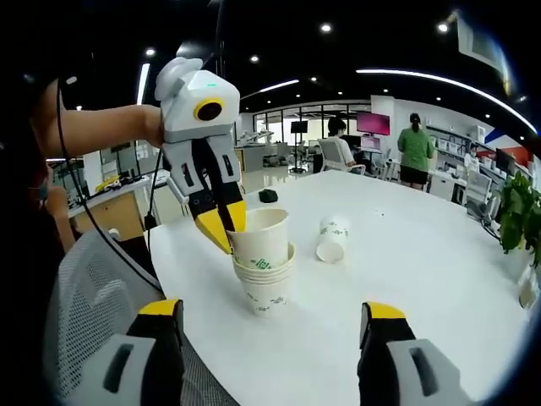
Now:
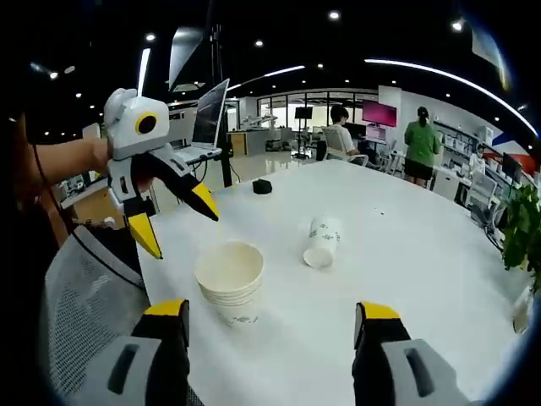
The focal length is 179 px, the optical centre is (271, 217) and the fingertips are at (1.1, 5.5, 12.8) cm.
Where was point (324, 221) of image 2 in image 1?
[332, 219]
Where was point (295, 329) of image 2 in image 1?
[316, 315]
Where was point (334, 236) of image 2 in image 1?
[343, 231]
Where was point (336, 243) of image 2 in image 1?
[345, 238]
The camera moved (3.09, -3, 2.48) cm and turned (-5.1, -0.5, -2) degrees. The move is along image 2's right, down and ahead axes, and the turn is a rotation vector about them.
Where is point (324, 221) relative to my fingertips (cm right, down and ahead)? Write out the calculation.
Same point in image 1: (332, 219)
Lens distortion: small
With the camera's turn undone = (332, 219) rotated by (5.1, 0.5, 2) degrees = (334, 205)
Shift in y = 205 - 221 = -16 px
Pixels from centre = 205 - 217 = -12 px
Depth = (focal length × move down - pixels from centre × move ahead) / shift = (179 × (-3) - (-12) × 2.48) / (-16) = (-537 - (-29.76)) / (-16) = -507.24 / (-16) = 31.7 cm
Right of the camera ≈ 9.7 cm
Down from the camera ≈ 0.7 cm
Offset = (right, down, depth) - fingertips = (9.7, 0.7, 31.7) - (1.1, 5.5, 12.8) = (8.6, -4.8, 18.9) cm
Is that point where the fingertips would close? no
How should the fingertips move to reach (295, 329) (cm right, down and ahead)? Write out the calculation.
Same point in image 1: (316, 315)
Lens distortion: too large to triangulate
Depth by eye ≈ 20.9 cm
Right of the camera ≈ 3.3 cm
Down from the camera ≈ 15.4 cm
Offset = (right, down, depth) - fingertips = (3.3, 15.4, 20.9) - (1.1, 5.5, 12.8) = (2.2, 9.9, 8.1) cm
Is that point where the fingertips would close? no
